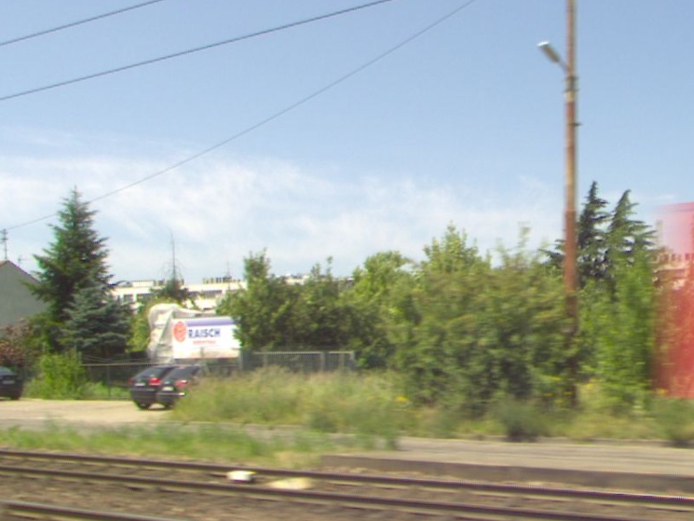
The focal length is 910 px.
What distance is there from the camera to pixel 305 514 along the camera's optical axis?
972 centimetres

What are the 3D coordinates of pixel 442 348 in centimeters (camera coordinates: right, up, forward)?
(229, -201, 2174)

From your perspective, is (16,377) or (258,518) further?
(16,377)

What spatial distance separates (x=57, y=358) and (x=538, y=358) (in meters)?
26.9

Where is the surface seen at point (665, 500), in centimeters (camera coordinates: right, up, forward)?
(336, -242, 914)

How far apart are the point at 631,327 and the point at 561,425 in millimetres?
2581

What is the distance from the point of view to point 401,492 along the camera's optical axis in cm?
1103

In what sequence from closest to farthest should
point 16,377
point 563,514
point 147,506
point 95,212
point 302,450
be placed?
point 563,514 → point 147,506 → point 302,450 → point 16,377 → point 95,212

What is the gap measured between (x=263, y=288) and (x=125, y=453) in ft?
61.8

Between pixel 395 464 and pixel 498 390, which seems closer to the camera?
pixel 395 464

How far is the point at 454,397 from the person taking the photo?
2077cm

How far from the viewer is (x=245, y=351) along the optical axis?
112 ft

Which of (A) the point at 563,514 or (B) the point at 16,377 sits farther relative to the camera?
(B) the point at 16,377

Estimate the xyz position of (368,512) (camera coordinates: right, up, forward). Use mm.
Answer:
(234, -2596, 9665)

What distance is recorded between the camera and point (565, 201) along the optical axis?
20668 millimetres

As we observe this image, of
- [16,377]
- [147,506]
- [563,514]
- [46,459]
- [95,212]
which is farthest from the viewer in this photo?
[95,212]

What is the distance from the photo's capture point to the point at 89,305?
44.2 metres

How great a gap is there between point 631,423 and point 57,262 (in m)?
33.2

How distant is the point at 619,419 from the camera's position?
18.8m

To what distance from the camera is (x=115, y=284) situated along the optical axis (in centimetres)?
4679

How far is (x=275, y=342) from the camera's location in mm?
34328

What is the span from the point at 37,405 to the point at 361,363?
12.0m

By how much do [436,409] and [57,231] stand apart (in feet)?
99.5
